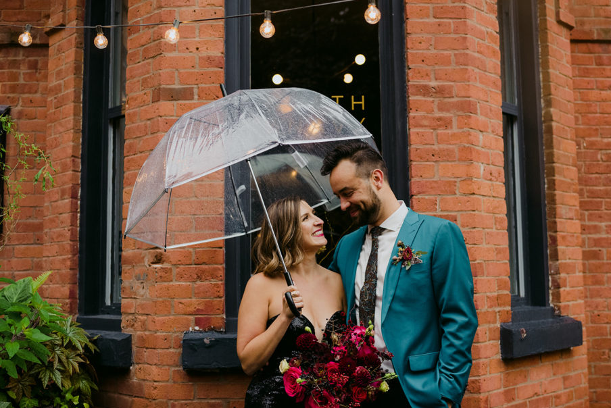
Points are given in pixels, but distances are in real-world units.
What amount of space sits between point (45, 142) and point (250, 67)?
83.0 inches

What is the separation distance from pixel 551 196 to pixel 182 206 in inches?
112

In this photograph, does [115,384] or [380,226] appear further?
[115,384]

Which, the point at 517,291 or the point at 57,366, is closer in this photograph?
the point at 57,366

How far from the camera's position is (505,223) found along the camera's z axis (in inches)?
164

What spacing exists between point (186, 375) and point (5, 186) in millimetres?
2516

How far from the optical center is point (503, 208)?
13.6 ft

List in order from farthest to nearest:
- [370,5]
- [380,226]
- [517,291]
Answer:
[517,291], [370,5], [380,226]

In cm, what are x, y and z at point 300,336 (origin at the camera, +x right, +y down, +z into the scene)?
(-2, 56, 251)

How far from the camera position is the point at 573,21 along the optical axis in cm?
499

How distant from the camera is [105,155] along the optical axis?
4758 millimetres

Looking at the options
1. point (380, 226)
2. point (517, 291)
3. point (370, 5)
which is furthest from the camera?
point (517, 291)

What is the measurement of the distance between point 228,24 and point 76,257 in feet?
7.03

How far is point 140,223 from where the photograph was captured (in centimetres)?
307

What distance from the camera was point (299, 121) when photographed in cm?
271

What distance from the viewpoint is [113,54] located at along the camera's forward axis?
485 cm

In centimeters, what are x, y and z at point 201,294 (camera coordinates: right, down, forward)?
(-68, 59, 388)

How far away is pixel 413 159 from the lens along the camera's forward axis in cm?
394

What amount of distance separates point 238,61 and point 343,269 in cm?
181

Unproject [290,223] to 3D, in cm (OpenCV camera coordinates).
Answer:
(-8, 10, 304)

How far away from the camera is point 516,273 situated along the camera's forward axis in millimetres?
4662

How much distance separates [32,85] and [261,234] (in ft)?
10.7

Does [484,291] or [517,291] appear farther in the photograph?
[517,291]
